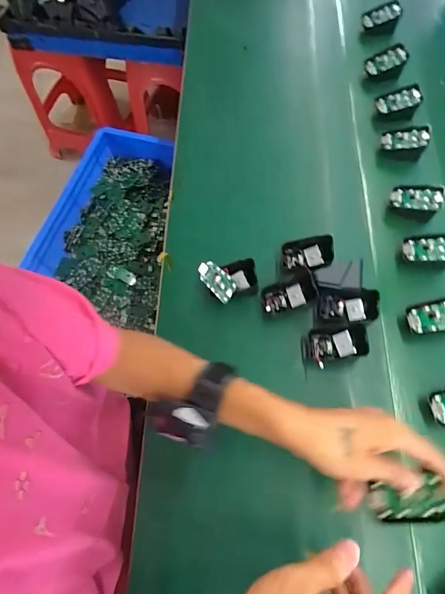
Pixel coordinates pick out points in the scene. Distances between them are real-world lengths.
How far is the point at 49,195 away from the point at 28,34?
0.673 m

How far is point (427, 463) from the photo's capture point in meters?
0.308

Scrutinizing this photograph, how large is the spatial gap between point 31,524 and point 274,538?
0.248 metres

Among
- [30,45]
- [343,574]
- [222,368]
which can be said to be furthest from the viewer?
[30,45]

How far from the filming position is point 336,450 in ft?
1.009

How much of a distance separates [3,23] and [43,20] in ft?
0.517

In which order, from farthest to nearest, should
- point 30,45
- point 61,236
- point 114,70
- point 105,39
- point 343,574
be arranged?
point 114,70, point 30,45, point 105,39, point 61,236, point 343,574

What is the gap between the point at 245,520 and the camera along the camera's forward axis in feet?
1.305

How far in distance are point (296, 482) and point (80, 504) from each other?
0.744 ft

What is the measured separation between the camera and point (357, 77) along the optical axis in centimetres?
70.7

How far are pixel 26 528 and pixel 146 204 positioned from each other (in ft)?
2.742

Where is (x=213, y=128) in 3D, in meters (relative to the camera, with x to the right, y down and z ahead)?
(-0.025, -0.510, 1.129)

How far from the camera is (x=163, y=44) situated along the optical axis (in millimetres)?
997

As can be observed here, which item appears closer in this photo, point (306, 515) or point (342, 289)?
point (306, 515)

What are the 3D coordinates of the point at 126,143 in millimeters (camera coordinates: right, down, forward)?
(-259, -413, 1009)

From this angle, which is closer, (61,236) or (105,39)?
(61,236)

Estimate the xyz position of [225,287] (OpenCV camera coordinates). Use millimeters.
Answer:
(4, -12, 468)

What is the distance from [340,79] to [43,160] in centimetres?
128.9

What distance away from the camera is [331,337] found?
44.5 centimetres

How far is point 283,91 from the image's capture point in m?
0.912

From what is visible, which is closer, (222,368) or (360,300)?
(222,368)

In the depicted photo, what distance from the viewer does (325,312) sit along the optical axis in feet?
1.521

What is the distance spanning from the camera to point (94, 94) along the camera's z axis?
4.065 ft
